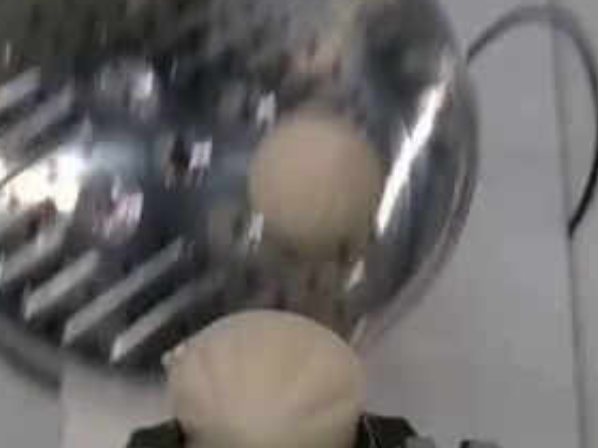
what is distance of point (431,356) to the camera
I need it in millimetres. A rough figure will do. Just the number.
570
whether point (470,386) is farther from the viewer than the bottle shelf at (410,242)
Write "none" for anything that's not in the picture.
none
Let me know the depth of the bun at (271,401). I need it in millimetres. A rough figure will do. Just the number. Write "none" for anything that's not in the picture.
219
